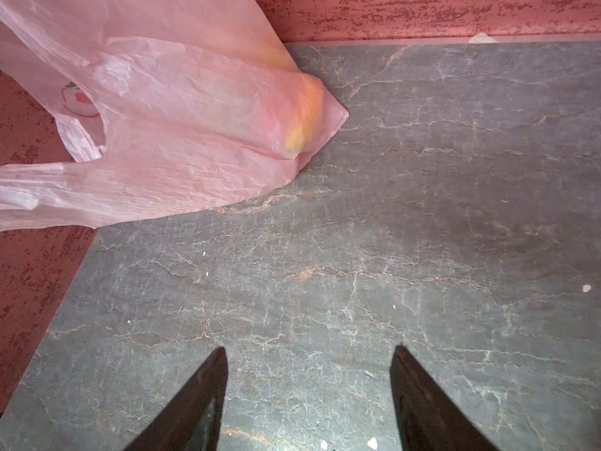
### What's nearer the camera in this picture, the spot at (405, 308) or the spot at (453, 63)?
That would be the spot at (405, 308).

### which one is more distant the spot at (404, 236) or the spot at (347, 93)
The spot at (347, 93), I'd say.

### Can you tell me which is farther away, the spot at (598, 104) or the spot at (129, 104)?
I think the spot at (598, 104).

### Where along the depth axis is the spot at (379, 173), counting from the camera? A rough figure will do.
Roughly 0.32 m from the viewpoint.

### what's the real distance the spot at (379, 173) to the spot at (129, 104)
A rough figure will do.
I'd say 0.27 m.

